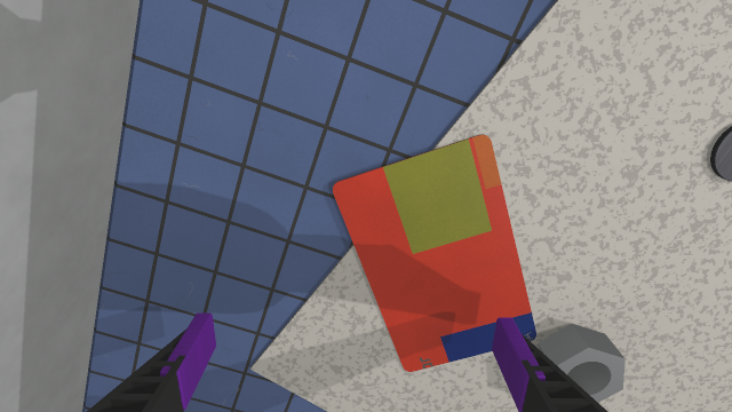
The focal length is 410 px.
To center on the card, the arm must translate right.
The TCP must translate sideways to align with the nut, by 8.1 cm to the right.
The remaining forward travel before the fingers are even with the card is 1.1 cm.
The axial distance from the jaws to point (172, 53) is 1.4 cm.
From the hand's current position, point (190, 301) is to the left.
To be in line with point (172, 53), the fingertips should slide 5.5 cm to the left.
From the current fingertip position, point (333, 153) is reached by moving 0.7 cm to the left, 6.0 cm up and 1.4 cm forward.
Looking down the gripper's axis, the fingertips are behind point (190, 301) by 1.6 cm.
